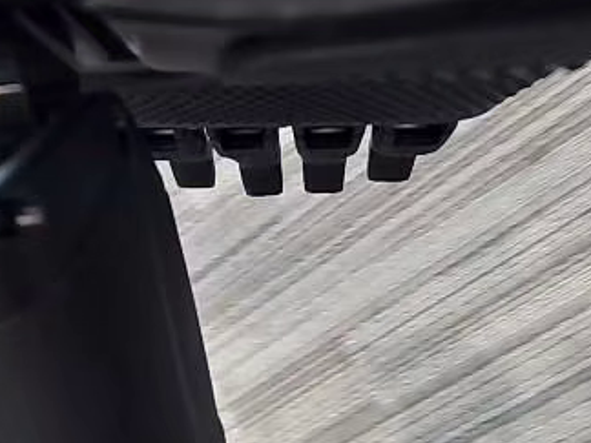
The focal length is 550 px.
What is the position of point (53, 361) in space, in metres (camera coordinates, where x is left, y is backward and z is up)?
(0.022, -0.048, -0.013)

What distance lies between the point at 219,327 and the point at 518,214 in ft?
1.224

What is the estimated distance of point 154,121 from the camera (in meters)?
0.078

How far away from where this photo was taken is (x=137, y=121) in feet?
0.242

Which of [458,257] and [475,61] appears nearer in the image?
[475,61]

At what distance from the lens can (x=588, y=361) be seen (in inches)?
22.29

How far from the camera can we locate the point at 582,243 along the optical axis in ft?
1.925

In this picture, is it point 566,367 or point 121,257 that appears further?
point 566,367

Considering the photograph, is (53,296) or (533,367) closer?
(53,296)

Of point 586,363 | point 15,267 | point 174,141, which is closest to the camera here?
point 15,267

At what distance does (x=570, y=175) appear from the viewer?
1.974 feet

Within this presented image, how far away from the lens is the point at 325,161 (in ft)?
0.411

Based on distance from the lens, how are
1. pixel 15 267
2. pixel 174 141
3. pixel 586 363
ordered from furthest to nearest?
pixel 586 363 → pixel 174 141 → pixel 15 267

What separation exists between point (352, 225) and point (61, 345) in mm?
619

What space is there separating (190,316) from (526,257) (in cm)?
58.8

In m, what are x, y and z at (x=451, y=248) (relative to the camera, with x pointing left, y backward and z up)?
(-0.174, -0.623, -0.032)

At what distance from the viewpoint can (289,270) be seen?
67.3 centimetres

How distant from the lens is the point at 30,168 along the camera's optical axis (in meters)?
0.047

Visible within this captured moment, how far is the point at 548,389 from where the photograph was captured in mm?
572

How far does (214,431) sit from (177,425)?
1.5 cm

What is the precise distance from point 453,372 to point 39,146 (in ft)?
2.000

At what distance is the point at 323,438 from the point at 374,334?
5.35 inches

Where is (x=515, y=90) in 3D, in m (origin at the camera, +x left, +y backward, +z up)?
(-0.028, -0.073, 0.016)
